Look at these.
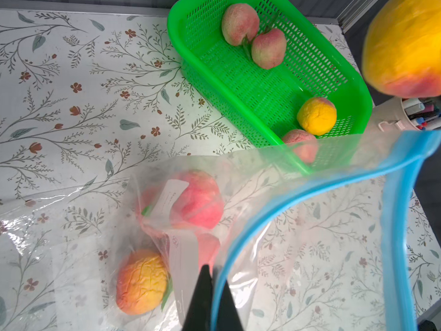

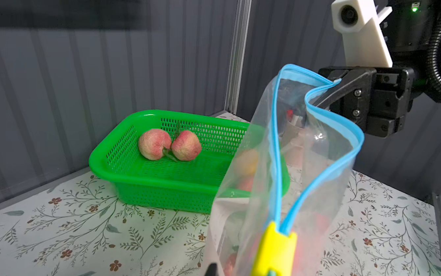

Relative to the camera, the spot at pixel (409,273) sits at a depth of 0.376m.
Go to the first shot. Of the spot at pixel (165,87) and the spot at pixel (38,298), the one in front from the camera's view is the spot at pixel (38,298).
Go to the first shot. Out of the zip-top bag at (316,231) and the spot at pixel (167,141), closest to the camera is the spot at pixel (167,141).
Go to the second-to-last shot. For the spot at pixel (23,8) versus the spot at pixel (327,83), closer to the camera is the spot at pixel (23,8).
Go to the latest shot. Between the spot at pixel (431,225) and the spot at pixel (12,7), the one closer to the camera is the spot at pixel (12,7).
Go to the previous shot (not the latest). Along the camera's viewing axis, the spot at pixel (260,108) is 0.433m out.
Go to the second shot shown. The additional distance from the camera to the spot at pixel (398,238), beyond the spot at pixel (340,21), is 0.227m.
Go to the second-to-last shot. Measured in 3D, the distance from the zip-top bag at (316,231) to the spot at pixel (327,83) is 0.297m.
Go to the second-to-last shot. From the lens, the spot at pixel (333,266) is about 0.404m away.
